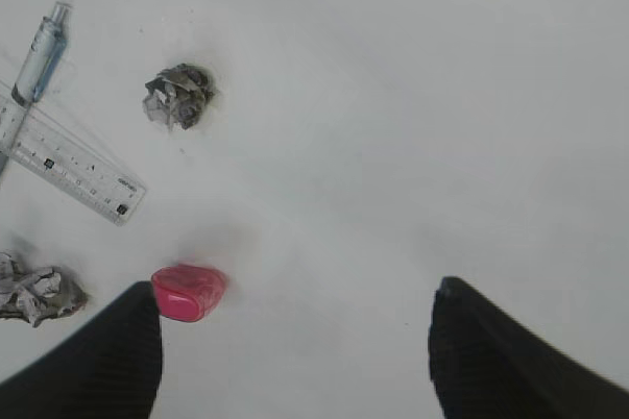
The approach depth from the fingertips to the ruler at pixel [64, 162] is about 19.1 cm.
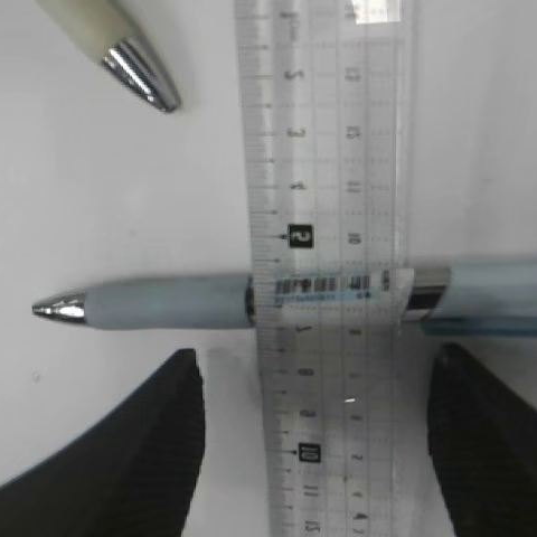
The approach depth from the fingertips to the grey-and-white pen at pixel [100, 28] is about 2.4 cm.
